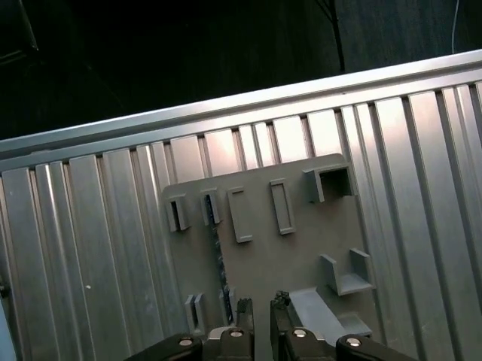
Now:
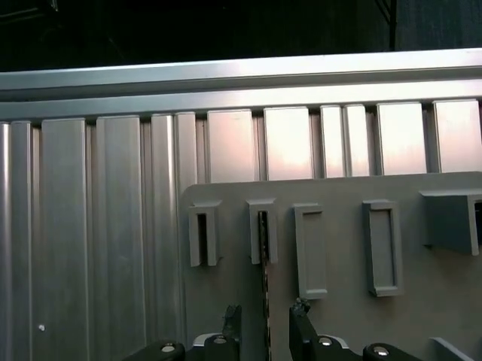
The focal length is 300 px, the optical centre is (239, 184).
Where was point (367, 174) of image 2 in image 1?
[272, 163]
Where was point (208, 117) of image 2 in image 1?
[171, 143]
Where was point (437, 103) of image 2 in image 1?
[309, 114]
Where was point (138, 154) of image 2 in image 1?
[131, 171]
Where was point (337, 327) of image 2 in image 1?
[264, 257]
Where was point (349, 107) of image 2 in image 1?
[256, 125]
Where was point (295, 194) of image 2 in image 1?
[228, 182]
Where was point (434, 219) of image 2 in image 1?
[310, 185]
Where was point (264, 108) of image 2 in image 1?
[204, 133]
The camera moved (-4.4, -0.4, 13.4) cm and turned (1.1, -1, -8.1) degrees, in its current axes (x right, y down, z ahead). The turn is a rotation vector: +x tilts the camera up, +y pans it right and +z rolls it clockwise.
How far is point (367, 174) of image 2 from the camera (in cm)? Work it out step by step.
In image 1: (272, 163)
Lens distortion: small
Corrected for the turn = (272, 163) rotated by (-1.1, 1, 8.1) degrees = (279, 174)
Shift in x = 279 − 367 = -88 px
Pixels from centre = 279 − 239 = 40 px
Depth = (focal length × move right − pixels from centre × move ahead) ÷ shift = (300 × (-4.4) − 40 × 13.4) ÷ (-88) = (-1320 − 536) ÷ (-88) = -1856 ÷ (-88) = 21.1 cm
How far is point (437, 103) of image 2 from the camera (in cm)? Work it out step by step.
In image 1: (309, 114)
Lens distortion: small
Corrected for the turn = (309, 114) rotated by (-1.1, 1, 8.1) degrees = (323, 131)
Shift in x = 323 − 437 = -114 px
Pixels from centre = 323 − 239 = 84 px
Depth = (focal length × move right − pixels from centre × move ahead) ÷ shift = (300 × (-4.4) − 84 × 13.4) ÷ (-114) = (-1320 − 1125.6) ÷ (-114) = -2445.6 ÷ (-114) = 21.5 cm
